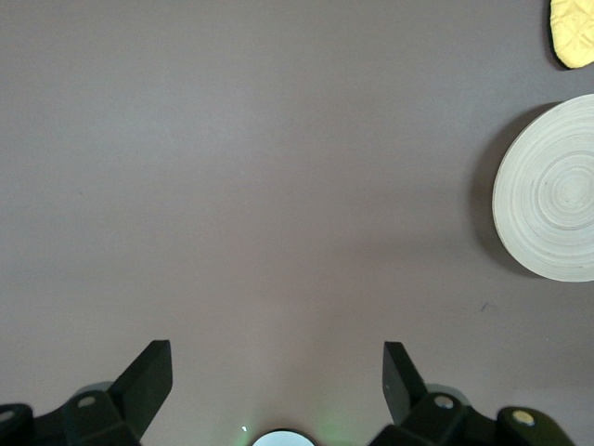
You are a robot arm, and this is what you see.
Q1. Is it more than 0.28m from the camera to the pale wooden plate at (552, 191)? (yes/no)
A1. Yes.

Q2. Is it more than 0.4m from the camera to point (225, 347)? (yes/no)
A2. Yes.

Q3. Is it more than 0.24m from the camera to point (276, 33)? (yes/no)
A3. Yes.

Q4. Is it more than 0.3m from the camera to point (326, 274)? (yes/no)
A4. Yes.

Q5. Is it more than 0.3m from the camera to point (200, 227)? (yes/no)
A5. Yes.

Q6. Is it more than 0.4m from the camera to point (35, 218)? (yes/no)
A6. Yes.

